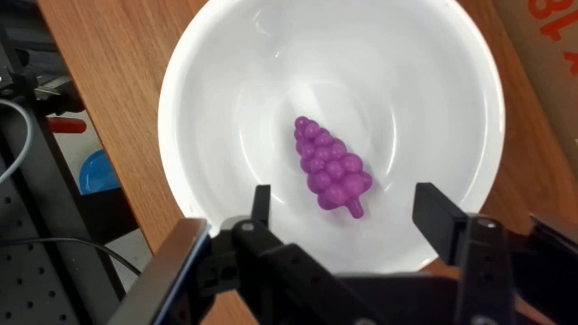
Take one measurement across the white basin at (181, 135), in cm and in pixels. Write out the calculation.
Actual size ≈ 20.5 cm
Edges: (158, 136), (504, 136)
Size in pixels = 504 − 158 = 346 px
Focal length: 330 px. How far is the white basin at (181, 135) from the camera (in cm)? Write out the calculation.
Depth = focal length × actual size / size in pixels = 330 × 20.5 / 346 = 19.6 cm
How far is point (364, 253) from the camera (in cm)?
22.3
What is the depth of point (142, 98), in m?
0.279
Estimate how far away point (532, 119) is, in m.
0.274
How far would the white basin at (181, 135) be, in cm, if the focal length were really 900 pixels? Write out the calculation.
Depth = focal length × actual size / size in pixels = 900 × 20.5 / 346 = 53.3 cm
